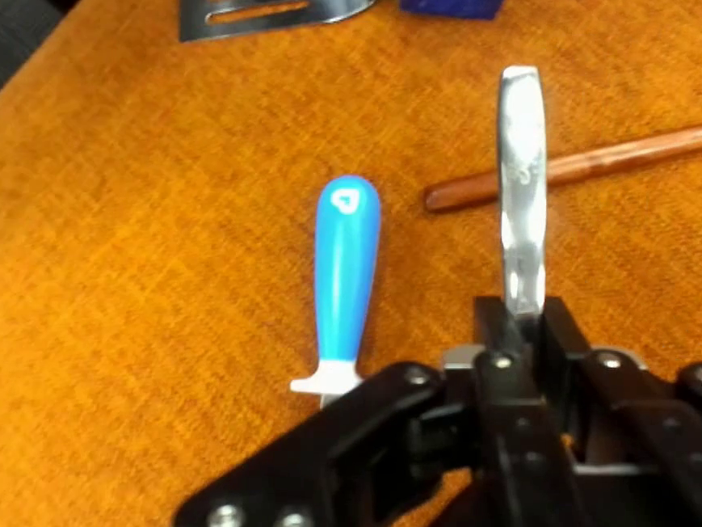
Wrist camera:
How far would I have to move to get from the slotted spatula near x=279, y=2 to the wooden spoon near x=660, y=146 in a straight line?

168 mm.

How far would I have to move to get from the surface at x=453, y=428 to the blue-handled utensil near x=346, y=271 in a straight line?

101 mm.

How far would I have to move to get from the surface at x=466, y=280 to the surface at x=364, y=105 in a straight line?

84 mm.

